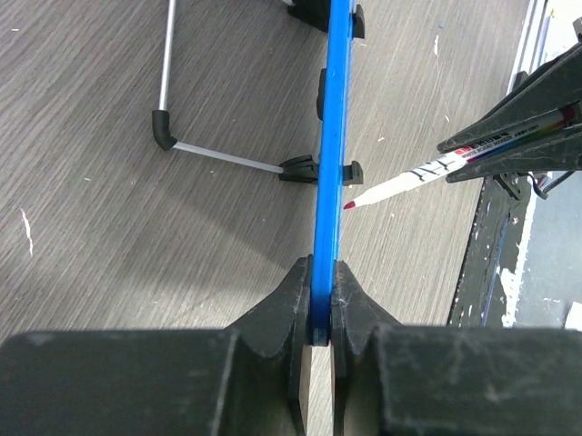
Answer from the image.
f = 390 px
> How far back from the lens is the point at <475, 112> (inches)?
roughly 19.5 in
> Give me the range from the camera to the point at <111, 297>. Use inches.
roughly 9.7 in
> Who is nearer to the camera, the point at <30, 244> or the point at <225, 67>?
the point at <30, 244>
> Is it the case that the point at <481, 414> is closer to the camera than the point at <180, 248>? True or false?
true
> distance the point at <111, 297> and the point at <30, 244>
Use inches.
roughly 2.0 in
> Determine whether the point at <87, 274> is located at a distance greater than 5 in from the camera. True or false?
true
